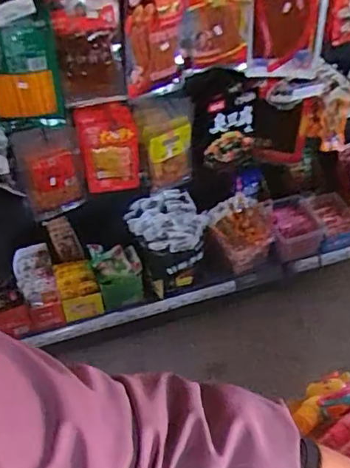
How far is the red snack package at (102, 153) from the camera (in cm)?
153.8
